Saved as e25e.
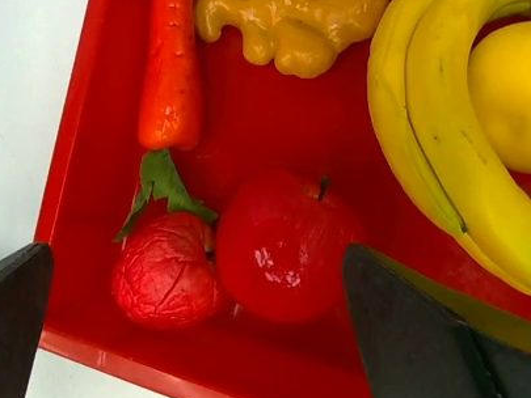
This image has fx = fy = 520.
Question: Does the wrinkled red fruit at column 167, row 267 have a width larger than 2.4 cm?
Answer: yes

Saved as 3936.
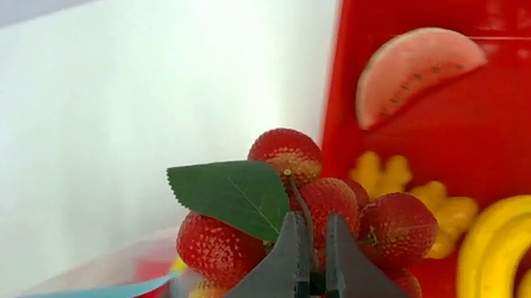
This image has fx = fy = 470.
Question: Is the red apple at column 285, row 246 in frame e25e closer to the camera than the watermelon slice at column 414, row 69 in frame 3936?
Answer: yes

